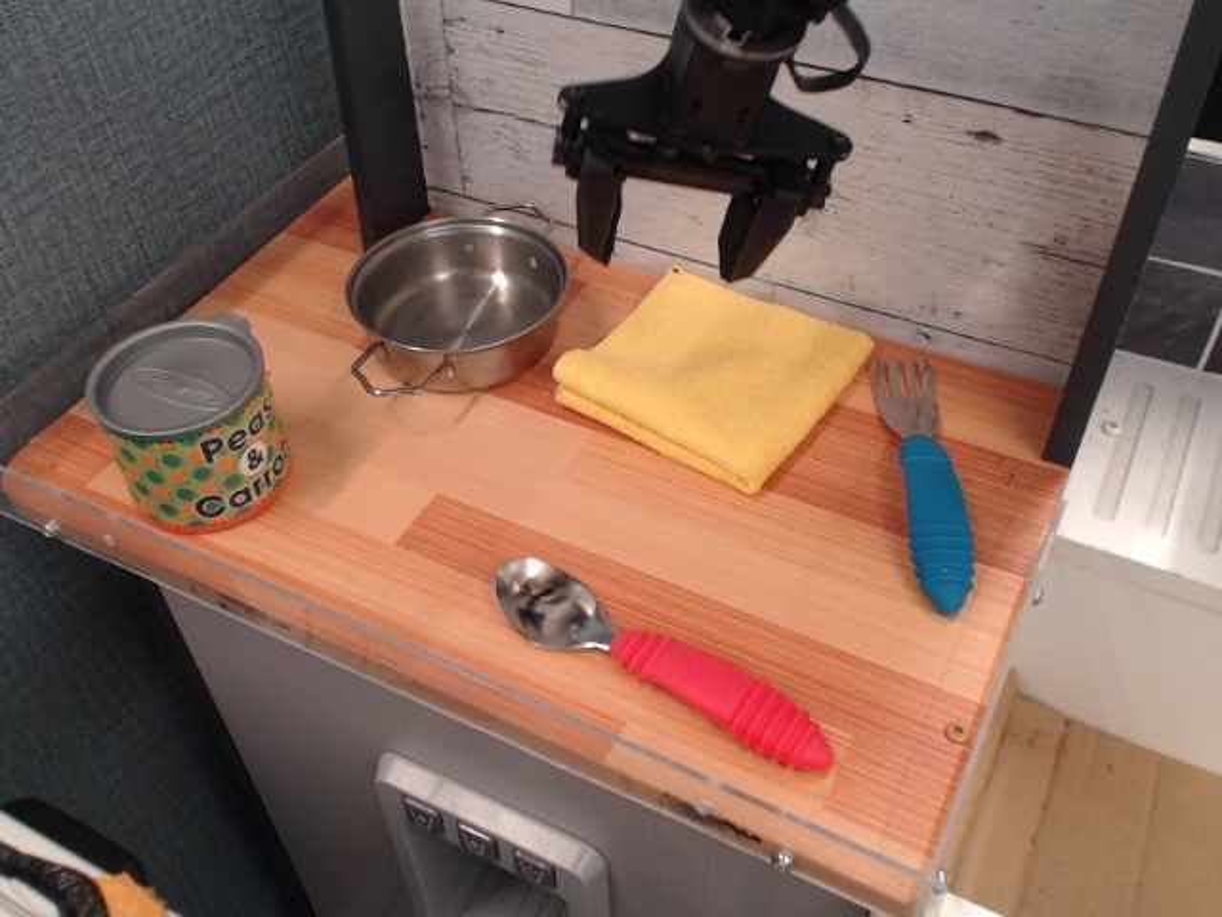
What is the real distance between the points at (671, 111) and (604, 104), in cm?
2.3
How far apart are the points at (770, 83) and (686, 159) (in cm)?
5.0
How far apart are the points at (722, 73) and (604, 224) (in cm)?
7.7
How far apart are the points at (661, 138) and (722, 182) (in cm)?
3.5
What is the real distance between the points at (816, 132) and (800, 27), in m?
0.050
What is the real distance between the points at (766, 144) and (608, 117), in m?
0.056
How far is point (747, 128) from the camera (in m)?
0.389
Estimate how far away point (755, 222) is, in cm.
42.2
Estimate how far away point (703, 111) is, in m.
0.383
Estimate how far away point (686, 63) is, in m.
0.373
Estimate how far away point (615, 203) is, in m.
0.416
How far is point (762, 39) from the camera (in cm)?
35.2
